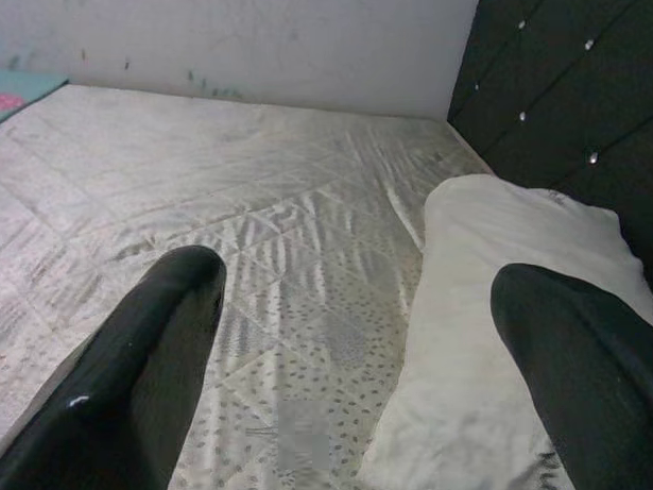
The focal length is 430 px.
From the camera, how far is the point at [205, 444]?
45.2 centimetres
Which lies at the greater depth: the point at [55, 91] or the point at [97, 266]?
the point at [55, 91]
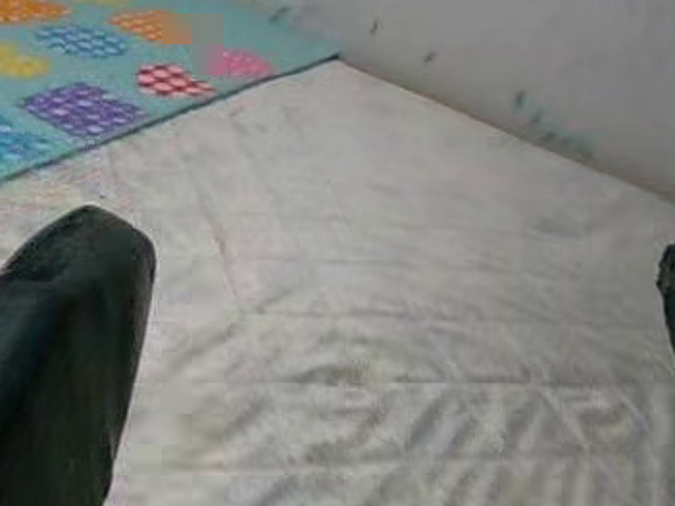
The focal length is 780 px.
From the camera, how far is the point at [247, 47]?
138.7 centimetres
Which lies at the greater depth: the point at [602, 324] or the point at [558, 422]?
the point at [602, 324]
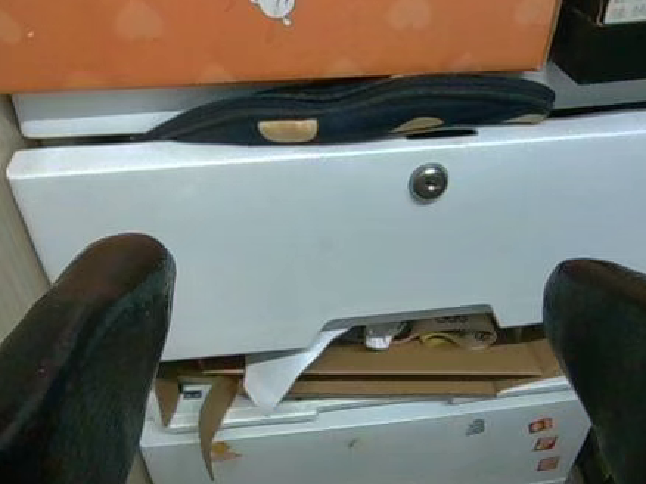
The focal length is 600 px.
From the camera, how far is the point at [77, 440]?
6.6 centimetres
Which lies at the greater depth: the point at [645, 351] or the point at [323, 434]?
the point at [323, 434]
